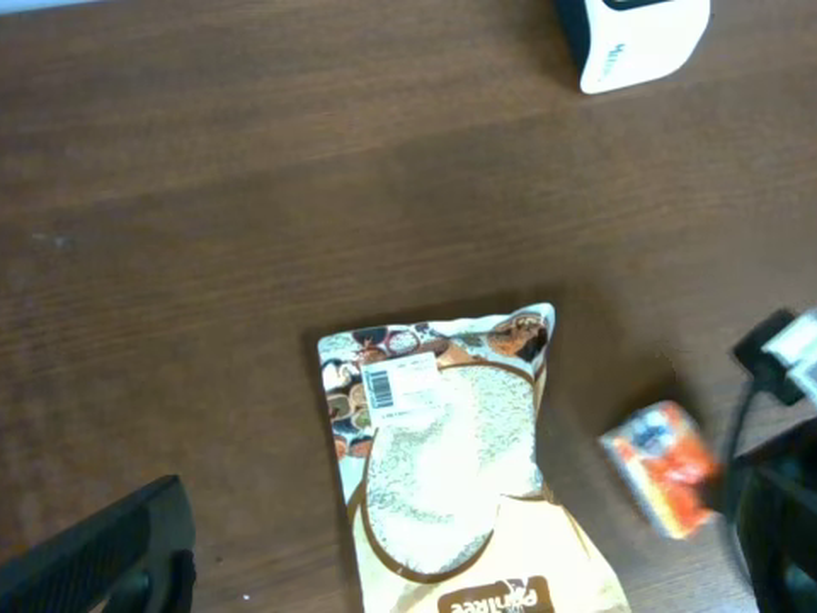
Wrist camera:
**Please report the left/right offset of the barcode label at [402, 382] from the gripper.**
left: 1.7 inches

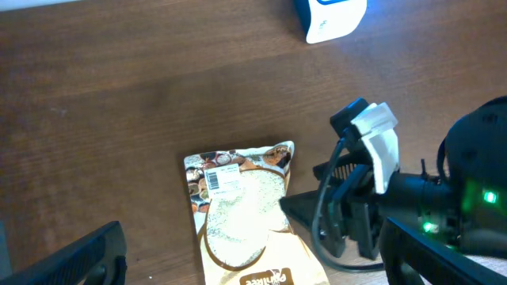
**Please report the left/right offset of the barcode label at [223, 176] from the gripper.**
left: 1.7 inches

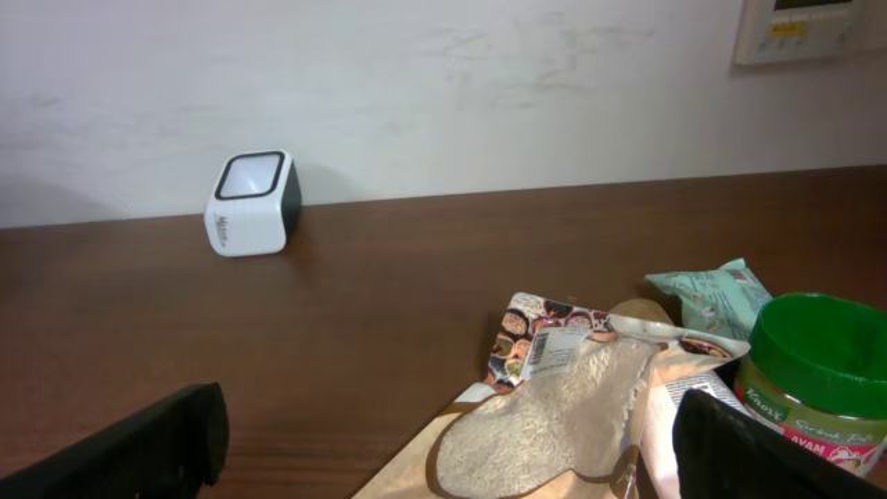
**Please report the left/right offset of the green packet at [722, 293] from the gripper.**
right: 8.2 inches

